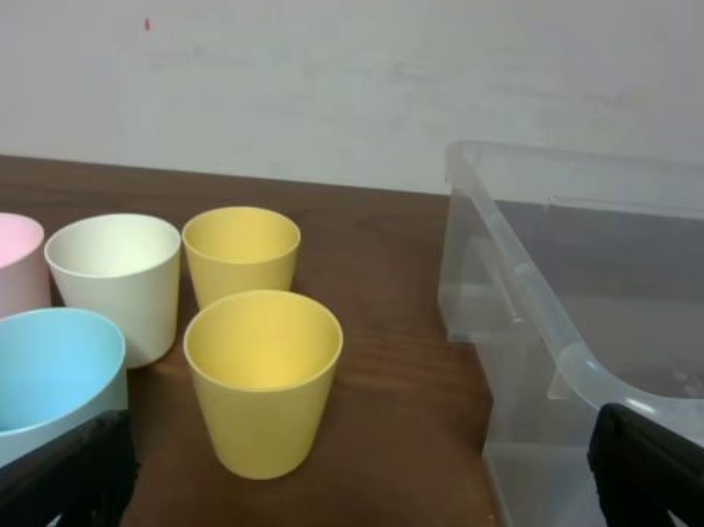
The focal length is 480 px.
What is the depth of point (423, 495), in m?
0.264
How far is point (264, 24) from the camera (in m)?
0.508
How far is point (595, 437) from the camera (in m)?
0.095
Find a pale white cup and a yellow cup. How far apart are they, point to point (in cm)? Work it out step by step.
Pale white cup: at (112, 253), depth ≈ 32.5 cm
Yellow cup: at (264, 337), depth ≈ 27.3 cm
Offset across the image ≈ 12.4 cm
Depth offset = 32.5 - 27.3 = 5.2 cm
Distance = √(offset across the image² + depth offset²) = √(12.4² + 5.2²) = 13.4 cm
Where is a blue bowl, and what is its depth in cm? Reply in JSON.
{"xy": [28, 377], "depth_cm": 23.8}
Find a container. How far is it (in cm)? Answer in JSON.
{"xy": [631, 281], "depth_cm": 44.6}
